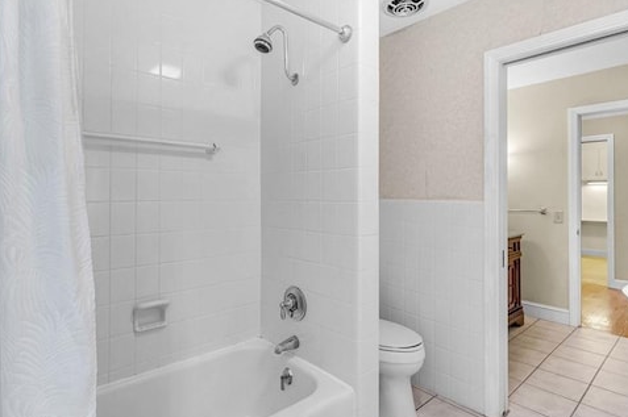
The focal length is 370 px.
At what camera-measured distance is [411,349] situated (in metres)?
1.84

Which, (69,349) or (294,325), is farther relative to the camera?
(294,325)

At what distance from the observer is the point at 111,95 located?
1.57m

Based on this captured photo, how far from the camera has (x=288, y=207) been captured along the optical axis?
6.06ft

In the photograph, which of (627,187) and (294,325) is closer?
(294,325)

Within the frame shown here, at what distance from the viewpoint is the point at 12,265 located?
722 millimetres

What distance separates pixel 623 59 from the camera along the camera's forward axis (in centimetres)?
320

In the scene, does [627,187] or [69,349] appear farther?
[627,187]

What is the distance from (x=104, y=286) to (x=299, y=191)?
3.08 ft

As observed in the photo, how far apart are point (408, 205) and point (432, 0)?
115cm

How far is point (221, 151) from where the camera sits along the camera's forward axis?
189 centimetres

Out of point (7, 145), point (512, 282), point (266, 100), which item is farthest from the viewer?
point (512, 282)

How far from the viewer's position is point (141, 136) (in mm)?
1642

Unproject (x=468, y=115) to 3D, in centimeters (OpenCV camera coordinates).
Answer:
(84, -51, 206)

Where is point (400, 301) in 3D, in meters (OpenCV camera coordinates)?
(0.56, 0.60, 2.37)

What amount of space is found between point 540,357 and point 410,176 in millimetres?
1646

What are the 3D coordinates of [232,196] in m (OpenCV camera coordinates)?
(-0.43, -0.06, 1.93)

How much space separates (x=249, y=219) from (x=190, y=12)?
1.04 meters

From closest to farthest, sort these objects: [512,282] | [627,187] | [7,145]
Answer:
1. [7,145]
2. [512,282]
3. [627,187]

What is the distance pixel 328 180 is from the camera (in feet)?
5.32

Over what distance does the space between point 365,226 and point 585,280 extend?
16.0ft

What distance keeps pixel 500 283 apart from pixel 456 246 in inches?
11.6

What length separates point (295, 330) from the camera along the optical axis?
1790mm
